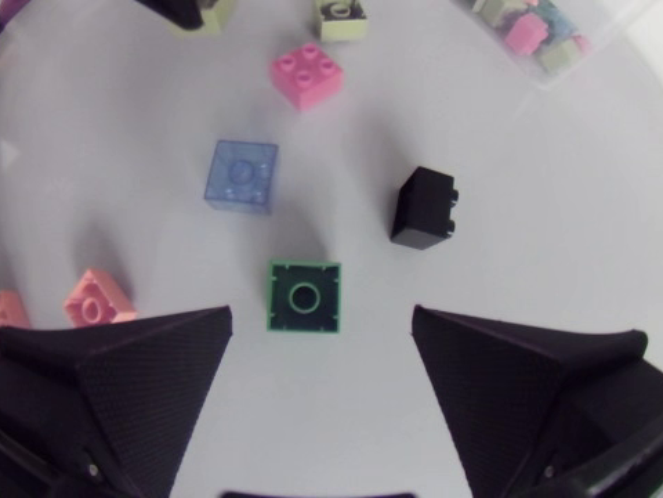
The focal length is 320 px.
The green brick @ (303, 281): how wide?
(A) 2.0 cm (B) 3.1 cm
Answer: B
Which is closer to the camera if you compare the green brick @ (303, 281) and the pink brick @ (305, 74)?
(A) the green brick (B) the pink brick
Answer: A
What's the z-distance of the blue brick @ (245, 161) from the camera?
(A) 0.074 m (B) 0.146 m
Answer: B
